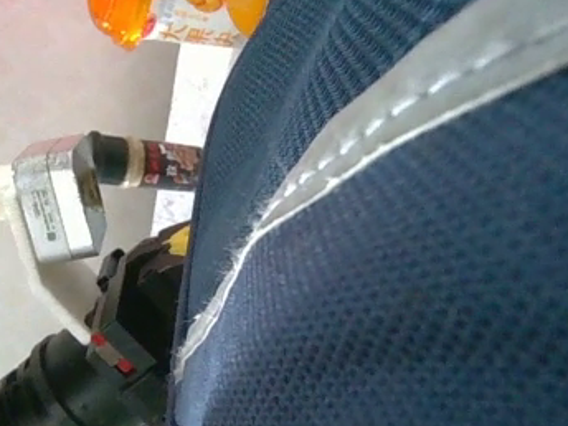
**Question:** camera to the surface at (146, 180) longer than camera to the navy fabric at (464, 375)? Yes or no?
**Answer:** Yes.

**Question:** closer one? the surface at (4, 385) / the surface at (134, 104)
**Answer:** The surface at (4, 385).

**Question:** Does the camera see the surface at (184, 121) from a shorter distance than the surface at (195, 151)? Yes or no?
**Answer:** No.

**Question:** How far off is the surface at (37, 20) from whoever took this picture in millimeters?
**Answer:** Roughly 620mm.

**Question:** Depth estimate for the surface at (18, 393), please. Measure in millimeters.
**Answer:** Roughly 266mm.

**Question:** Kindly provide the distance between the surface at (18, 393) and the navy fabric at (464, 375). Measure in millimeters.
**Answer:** Roughly 259mm.

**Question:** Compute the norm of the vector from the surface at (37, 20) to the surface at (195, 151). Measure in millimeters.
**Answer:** Roughly 236mm.

